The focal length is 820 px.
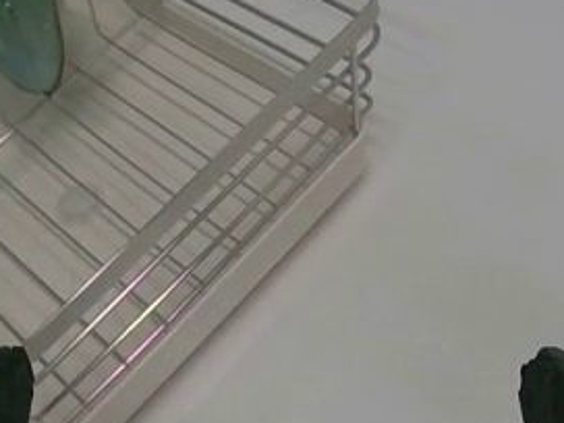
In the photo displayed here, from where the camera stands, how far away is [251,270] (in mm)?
465

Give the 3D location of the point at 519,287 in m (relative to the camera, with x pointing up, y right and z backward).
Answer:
(-0.042, 0.131, -0.449)

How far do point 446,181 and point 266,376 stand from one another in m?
0.162

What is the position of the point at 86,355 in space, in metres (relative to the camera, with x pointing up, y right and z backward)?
(-0.083, -0.112, -0.466)

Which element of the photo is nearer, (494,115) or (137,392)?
(137,392)

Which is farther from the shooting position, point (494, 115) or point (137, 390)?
point (494, 115)

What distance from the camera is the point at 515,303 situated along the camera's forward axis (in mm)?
444

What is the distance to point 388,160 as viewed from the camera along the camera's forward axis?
518 mm

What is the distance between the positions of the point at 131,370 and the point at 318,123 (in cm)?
19.5

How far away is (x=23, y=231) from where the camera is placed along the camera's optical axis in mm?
541

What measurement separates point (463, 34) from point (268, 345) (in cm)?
25.6

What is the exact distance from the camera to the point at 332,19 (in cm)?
59.6

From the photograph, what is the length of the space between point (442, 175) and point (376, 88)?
87 millimetres

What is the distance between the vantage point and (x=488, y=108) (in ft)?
1.715

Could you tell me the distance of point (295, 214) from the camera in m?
0.471

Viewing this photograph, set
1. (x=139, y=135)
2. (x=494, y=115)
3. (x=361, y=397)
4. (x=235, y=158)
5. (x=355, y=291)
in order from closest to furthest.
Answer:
(x=235, y=158) → (x=361, y=397) → (x=355, y=291) → (x=494, y=115) → (x=139, y=135)

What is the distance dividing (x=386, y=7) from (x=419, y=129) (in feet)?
0.384

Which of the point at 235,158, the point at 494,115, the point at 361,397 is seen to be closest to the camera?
the point at 235,158

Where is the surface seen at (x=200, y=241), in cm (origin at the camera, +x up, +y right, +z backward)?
(-1.9, -5.0, -49.9)

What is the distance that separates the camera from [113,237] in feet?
1.709

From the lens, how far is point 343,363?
449mm

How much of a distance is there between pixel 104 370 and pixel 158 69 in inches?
9.28

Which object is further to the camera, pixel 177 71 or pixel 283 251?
pixel 177 71
